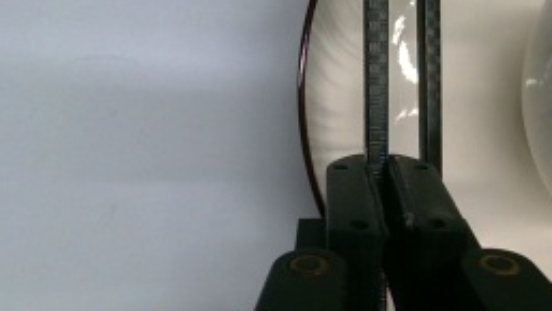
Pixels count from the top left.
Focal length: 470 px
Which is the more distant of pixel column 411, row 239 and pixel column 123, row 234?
pixel column 123, row 234
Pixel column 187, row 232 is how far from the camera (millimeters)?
143
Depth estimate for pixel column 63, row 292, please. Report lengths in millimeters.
136
